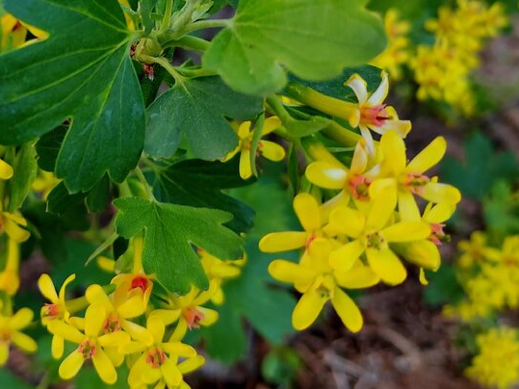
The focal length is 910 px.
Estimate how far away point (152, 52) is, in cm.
16.6
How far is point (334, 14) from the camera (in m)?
0.139
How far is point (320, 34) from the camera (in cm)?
14.0
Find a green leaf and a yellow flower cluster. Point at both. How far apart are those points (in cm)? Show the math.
Green leaf: at (68, 70), depth ≈ 15.4 cm
Yellow flower cluster: at (361, 218), depth ≈ 14.9 cm
Offset across the image ≈ 5.4 cm
Depth offset = 15.4 - 14.9 = 0.5 cm
Distance = √(offset across the image² + depth offset²) = √(5.4² + 0.5²) = 5.4 cm
